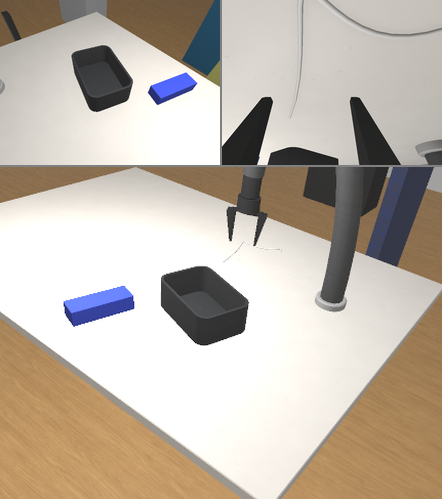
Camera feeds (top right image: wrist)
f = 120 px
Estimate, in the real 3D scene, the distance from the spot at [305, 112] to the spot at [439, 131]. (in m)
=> 0.27 meters
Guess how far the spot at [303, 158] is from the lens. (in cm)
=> 33 centimeters
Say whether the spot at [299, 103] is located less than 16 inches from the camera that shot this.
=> yes
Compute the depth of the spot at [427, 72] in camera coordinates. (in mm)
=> 137 millimeters
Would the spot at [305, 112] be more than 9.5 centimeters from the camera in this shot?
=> yes
